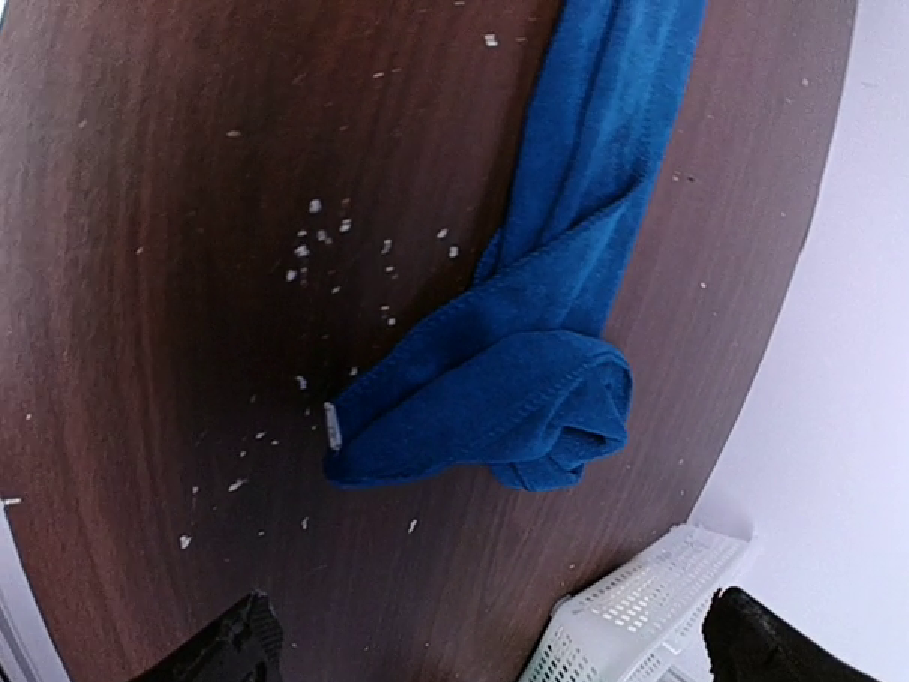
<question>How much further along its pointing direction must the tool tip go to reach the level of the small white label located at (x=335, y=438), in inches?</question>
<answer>2.9 in</answer>
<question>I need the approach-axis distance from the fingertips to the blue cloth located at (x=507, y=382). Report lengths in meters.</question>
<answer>0.111 m</answer>
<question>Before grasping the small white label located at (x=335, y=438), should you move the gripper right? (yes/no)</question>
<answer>no</answer>
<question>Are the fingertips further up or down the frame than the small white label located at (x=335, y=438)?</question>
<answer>down</answer>
